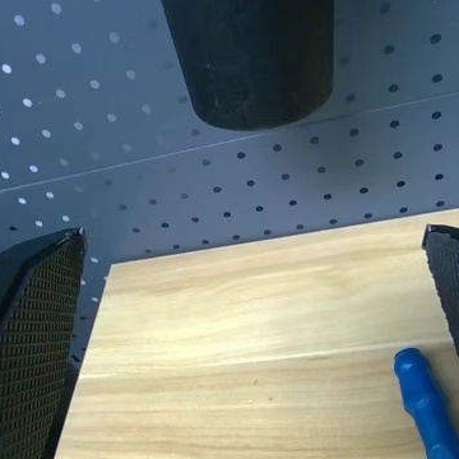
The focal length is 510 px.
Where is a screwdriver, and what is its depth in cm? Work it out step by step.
Pixel: (434, 423)
Edges: (420, 433), (453, 420)
Apparent size = sqrt((453 - 420)^2 + (433 - 420)^2) = 35 px
Physical size ≈ 1.7 cm
Depth = focal length * physical size / apparent size = 510 * 1.7 / 35 = 24.8 cm
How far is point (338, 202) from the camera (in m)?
0.355
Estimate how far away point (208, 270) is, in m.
0.383
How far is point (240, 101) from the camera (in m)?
0.206
